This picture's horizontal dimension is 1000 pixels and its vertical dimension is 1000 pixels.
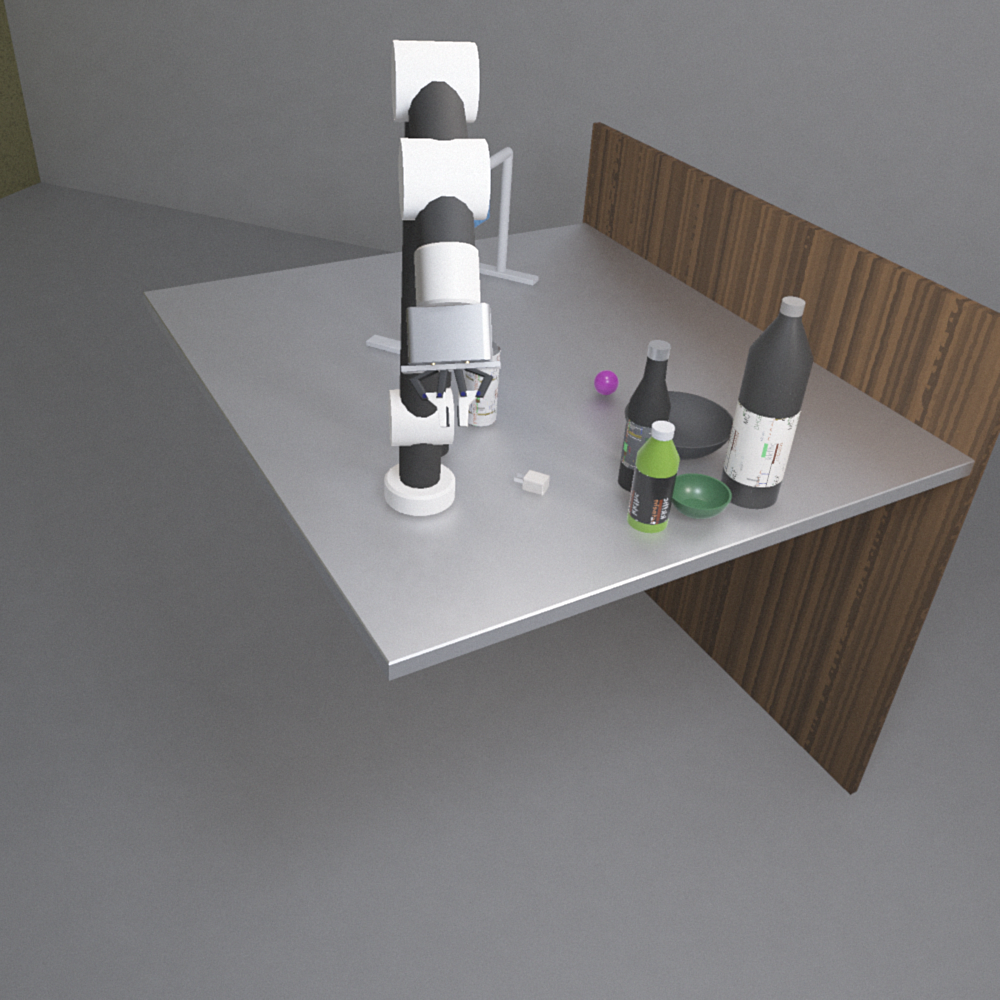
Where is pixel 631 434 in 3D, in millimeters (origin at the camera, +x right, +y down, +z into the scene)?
(190, -95, 1477)

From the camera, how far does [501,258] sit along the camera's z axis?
2126mm

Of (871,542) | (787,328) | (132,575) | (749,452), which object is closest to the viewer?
(787,328)

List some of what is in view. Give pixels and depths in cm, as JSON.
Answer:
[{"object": "plug", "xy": [534, 482], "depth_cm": 149.7}, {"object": "ball", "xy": [606, 382], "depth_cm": 173.4}]

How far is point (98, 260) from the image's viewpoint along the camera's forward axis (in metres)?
4.121

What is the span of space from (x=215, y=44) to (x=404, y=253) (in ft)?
11.425

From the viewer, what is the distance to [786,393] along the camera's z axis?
1.396 metres

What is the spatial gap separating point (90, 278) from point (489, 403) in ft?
9.566

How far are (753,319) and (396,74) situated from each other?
3.847 feet

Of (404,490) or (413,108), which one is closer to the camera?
(413,108)

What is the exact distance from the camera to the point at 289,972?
5.729 feet

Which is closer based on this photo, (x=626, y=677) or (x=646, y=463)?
(x=646, y=463)

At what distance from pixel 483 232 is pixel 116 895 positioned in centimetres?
300.9

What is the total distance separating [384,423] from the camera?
1646mm

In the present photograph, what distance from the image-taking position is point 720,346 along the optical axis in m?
1.943

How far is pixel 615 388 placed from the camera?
1.744m

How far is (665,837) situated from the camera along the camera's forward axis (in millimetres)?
2014

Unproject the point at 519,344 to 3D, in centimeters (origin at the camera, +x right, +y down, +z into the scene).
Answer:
(3.6, -28.9, 190.2)
